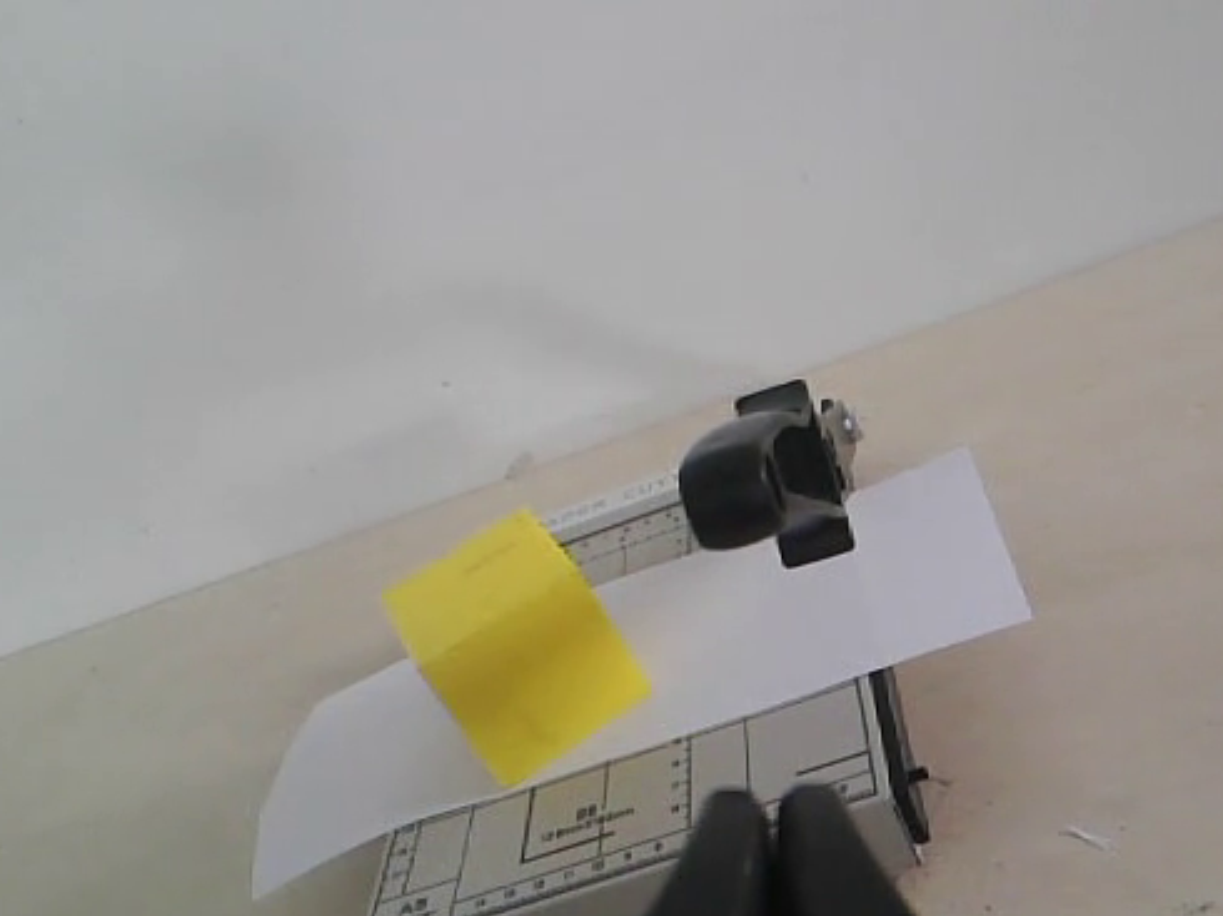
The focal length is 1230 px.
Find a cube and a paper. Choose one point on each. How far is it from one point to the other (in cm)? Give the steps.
Cube: pixel (512, 640), depth ≈ 40.2 cm
Paper: pixel (807, 612), depth ≈ 43.9 cm
Offset across the image ≈ 9.7 cm
Depth offset = 43.9 - 40.2 = 3.7 cm
Distance = sqrt(offset across the image^2 + depth offset^2) = sqrt(9.7^2 + 3.7^2) = 10.4 cm
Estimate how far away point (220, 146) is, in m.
0.597
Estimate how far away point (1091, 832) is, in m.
0.367
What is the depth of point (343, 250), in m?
0.631
